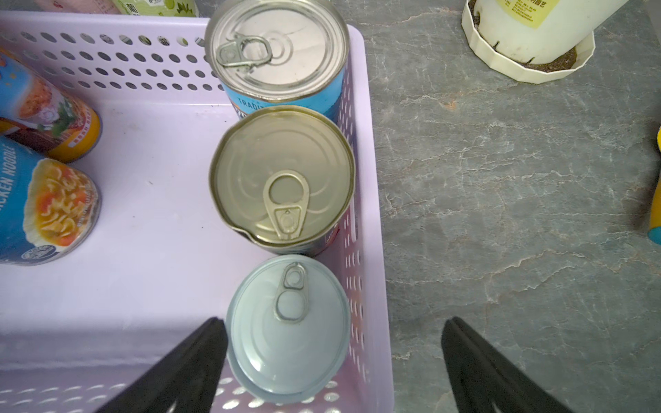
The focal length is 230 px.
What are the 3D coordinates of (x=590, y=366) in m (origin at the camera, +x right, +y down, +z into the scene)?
(0.224, 0.134, 0.200)

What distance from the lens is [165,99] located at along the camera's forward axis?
9.59 inches

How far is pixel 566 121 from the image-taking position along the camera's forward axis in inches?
10.90

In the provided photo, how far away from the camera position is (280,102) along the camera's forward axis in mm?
125

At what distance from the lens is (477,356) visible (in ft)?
0.24

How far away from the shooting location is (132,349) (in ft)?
0.60

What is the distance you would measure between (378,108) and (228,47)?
173 mm

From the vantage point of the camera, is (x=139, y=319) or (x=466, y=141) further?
(x=466, y=141)

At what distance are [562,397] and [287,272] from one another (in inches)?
9.81

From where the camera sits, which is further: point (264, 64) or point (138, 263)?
point (138, 263)

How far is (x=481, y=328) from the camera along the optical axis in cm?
20.4

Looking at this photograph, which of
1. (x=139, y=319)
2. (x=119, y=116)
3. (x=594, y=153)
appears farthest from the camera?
(x=594, y=153)

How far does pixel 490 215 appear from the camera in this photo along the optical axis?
0.771 ft

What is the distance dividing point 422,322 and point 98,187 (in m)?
0.32

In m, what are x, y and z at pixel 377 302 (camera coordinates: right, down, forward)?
(0.025, 0.052, 0.127)

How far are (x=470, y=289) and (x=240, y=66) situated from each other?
0.809 ft

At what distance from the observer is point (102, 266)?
0.646ft
